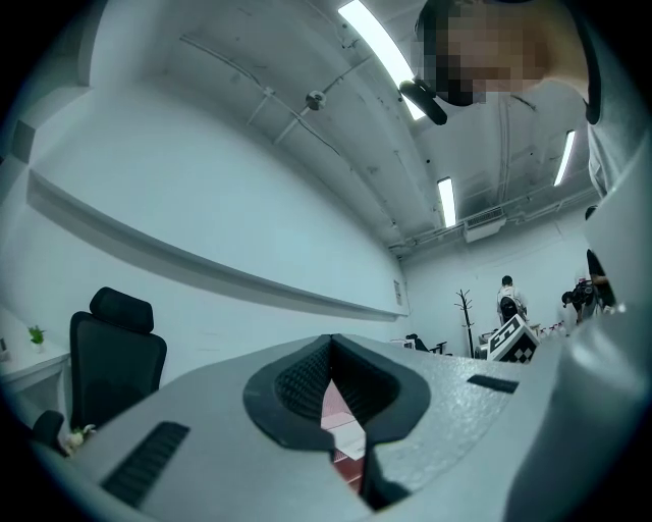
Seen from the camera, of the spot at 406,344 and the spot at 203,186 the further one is the spot at 406,344.
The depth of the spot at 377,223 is 3.08 m.
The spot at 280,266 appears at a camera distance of 1.20 m.
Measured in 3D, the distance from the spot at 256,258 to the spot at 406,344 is 2.35 m.
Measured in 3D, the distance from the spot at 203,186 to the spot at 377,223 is 2.95 m.
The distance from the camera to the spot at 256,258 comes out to 1.06 m.
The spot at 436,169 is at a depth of 2.16 m.
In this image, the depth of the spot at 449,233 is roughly 3.46 m.
